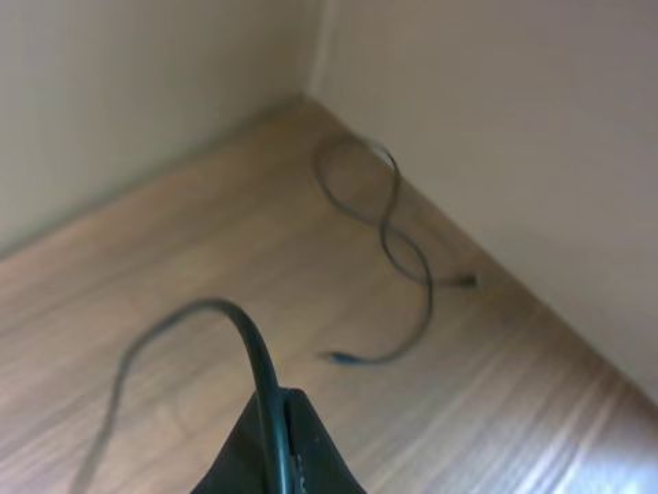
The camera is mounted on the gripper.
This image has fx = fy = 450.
**Question:** Give the 3D distance separating the point at [379, 426] and the point at [458, 331]. No need to be exact.
**Answer:** 7 inches

**Question:** How far does the camera sit from the point at [170, 379]? No need to be exact.
**Answer:** 20 inches

**Question:** What's the camera depth reading for the point at [21, 295]? No need to be exact.
**Answer:** 21 inches

**Question:** How far from the camera would you say the point at [566, 302] is? No need to be exact.
**Answer:** 25 inches

